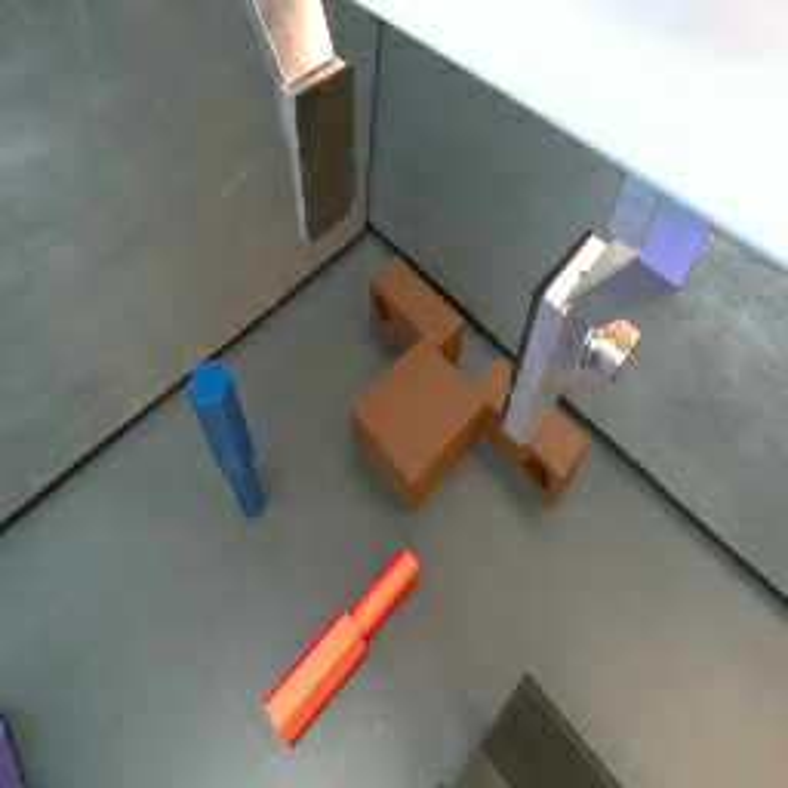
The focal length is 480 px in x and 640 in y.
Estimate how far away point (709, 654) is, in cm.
27.6
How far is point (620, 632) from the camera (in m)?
0.281
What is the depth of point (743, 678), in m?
0.269
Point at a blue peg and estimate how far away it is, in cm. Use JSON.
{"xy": [229, 435], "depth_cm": 25.0}
